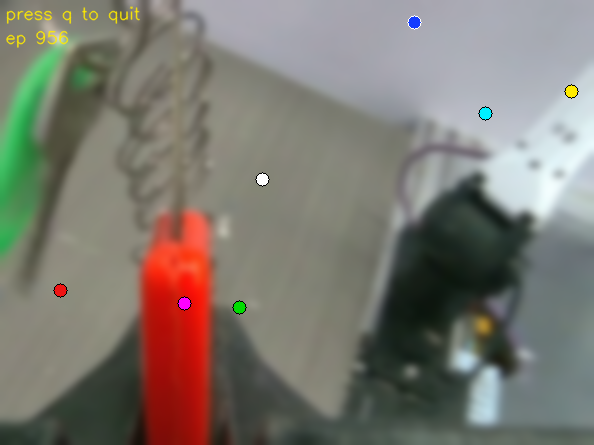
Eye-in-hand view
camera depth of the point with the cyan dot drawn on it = 85.0 centimetres
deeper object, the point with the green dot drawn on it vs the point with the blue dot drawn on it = the point with the blue dot drawn on it
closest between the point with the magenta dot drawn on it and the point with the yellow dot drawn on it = the point with the magenta dot drawn on it
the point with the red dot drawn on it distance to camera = 52.5 centimetres
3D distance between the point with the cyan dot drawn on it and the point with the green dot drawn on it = 43.3 centimetres
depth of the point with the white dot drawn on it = 70.4 centimetres
